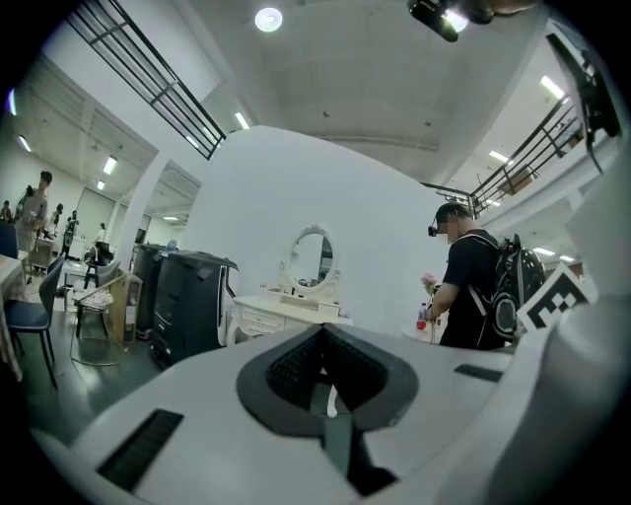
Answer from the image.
the spot at pixel [281, 275] → the table at [281, 315] length - 0.52 m.
measured distance the spot at pixel [247, 119] to the spot at pixel [387, 171] - 4.36 m.
farther one between the spot at pixel [275, 163] and the table at [281, 315] - The spot at pixel [275, 163].
d(the spot at pixel [315, 194], the spot at pixel [275, 163]) - 0.85 m.
estimated 3D distance, the spot at pixel [215, 238] to the spot at pixel [353, 249] - 1.73 m.
the spot at pixel [353, 249] distance to camera - 1.44 m.
